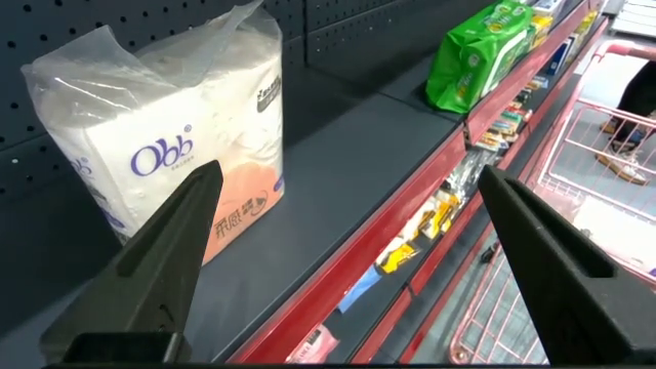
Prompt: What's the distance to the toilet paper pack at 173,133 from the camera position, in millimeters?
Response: It's 213 mm away.

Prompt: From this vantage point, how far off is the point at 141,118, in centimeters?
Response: The depth is 19 cm.

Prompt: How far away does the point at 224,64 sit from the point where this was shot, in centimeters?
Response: Maybe 23 cm.

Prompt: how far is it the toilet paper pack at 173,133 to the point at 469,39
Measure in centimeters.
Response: ~38 cm

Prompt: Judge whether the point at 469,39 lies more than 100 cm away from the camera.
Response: nope

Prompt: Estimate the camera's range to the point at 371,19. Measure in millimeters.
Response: Looks like 726 mm.

